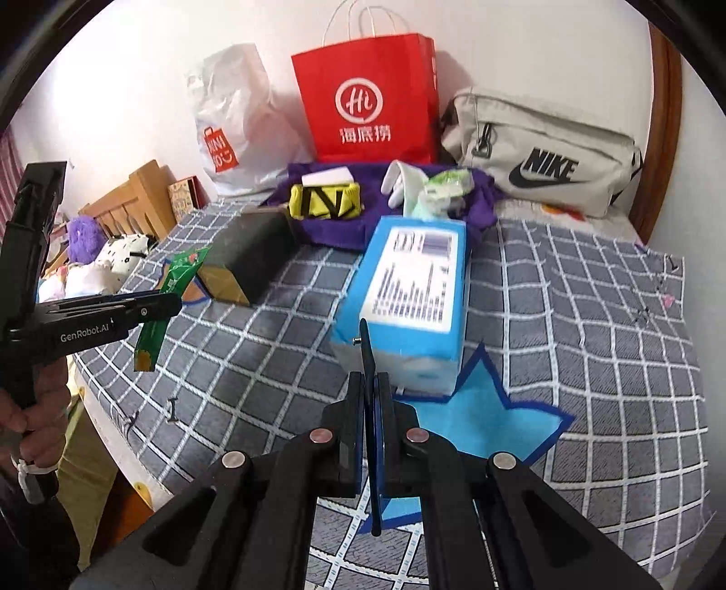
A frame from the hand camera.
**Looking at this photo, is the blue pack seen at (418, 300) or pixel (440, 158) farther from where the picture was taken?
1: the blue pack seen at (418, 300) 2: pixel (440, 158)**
2

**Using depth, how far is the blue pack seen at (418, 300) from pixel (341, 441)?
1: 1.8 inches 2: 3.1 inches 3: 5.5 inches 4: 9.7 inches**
3

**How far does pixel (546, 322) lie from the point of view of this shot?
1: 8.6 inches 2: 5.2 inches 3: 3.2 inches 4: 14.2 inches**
1

